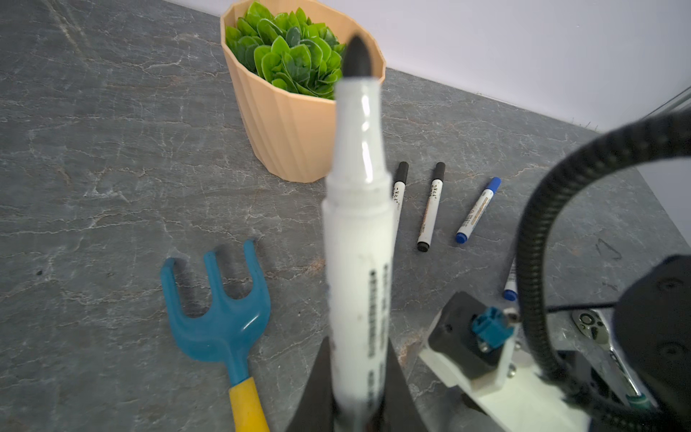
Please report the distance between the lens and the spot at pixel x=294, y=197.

27.4 centimeters

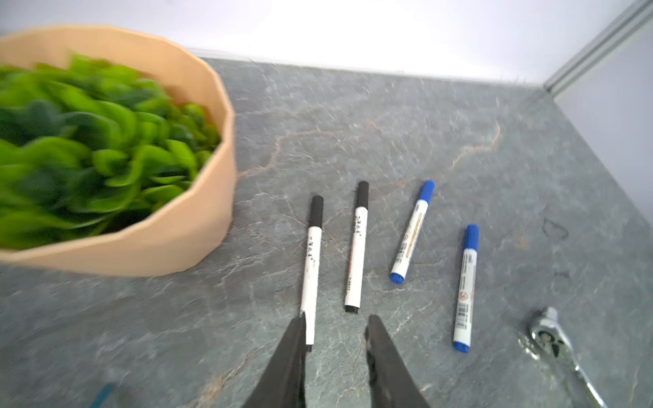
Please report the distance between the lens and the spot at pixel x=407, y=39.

38.7 centimeters

